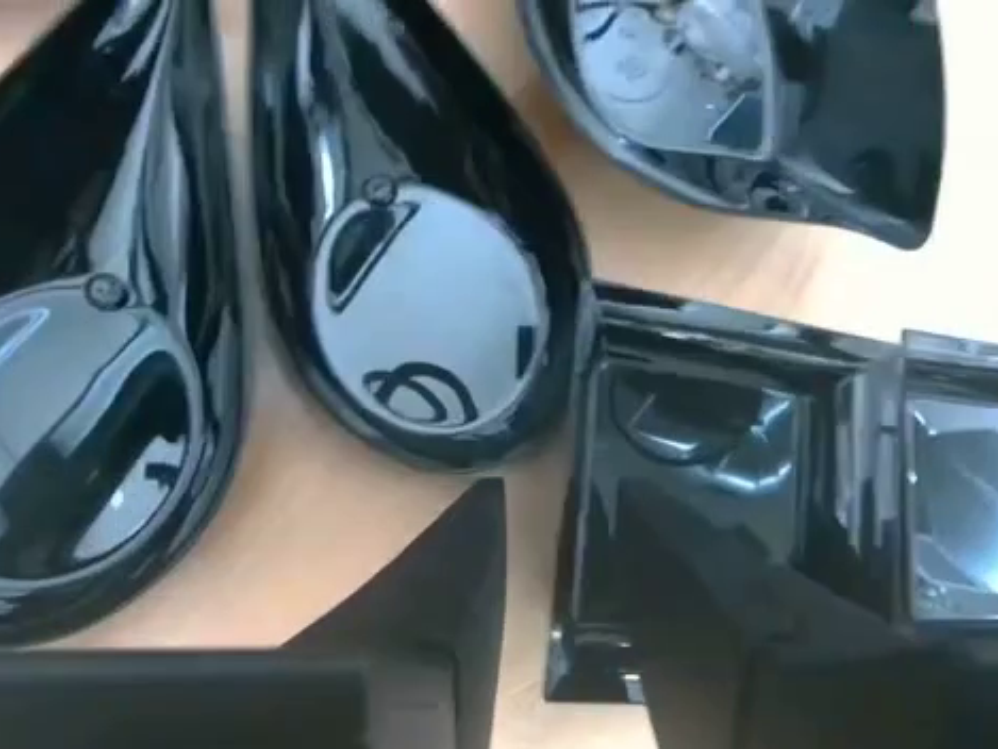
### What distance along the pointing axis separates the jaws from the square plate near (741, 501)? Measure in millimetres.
14 mm.

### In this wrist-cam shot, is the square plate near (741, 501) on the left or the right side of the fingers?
Right.

